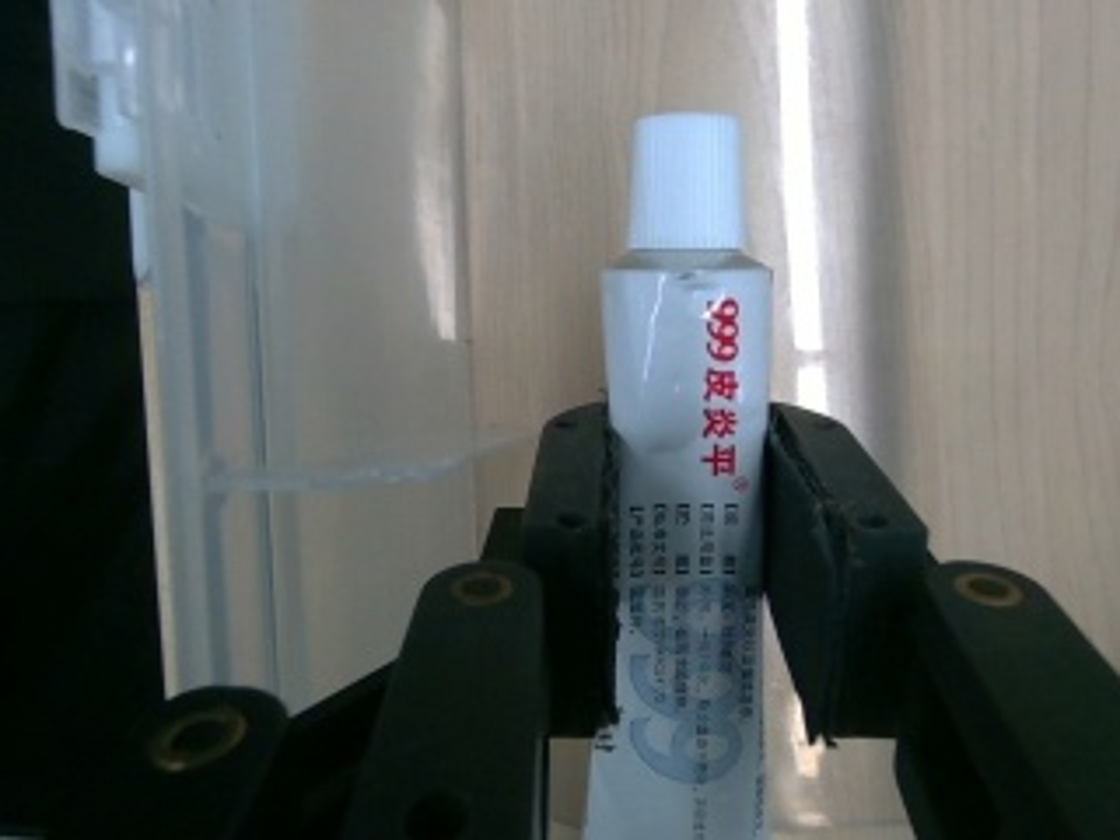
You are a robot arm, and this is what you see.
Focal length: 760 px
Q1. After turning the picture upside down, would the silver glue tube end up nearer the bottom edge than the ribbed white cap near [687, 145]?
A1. no

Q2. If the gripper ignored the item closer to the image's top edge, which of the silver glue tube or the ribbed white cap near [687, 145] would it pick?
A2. the silver glue tube

